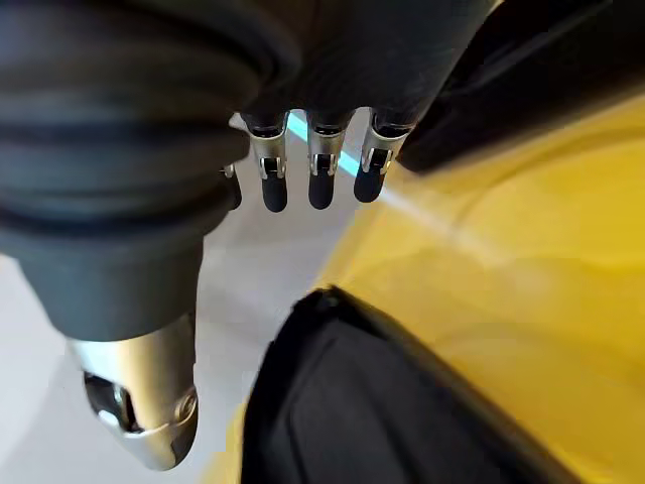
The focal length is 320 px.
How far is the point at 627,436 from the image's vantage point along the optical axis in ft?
0.321

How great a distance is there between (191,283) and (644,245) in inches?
6.09

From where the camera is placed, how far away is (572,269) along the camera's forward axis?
134 mm

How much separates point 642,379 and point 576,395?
20 mm

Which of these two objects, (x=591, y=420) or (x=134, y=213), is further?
(x=591, y=420)

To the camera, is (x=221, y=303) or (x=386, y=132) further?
(x=221, y=303)

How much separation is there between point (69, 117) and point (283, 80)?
0.042m

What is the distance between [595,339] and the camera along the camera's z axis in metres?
0.116

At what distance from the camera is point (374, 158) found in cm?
14.3

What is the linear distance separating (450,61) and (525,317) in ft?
0.388

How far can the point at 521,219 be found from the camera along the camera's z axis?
0.170m

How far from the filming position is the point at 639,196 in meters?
0.123

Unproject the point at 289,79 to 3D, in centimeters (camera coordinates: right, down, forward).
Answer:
(-0.4, -3.9, 7.0)

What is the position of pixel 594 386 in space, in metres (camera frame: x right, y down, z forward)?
(0.100, 0.045, 0.111)

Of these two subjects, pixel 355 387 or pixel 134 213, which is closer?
pixel 134 213

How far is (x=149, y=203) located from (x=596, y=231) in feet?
0.546

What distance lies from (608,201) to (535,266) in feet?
0.124

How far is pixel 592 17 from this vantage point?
0.134 metres

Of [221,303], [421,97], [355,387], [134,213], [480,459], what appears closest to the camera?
[134,213]

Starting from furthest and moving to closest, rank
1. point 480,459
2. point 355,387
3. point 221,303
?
point 221,303 > point 355,387 > point 480,459

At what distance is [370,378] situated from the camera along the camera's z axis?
18.3 centimetres

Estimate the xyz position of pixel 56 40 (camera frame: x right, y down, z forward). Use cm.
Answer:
(-2.8, -2.4, 3.6)

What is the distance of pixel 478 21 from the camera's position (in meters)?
0.066
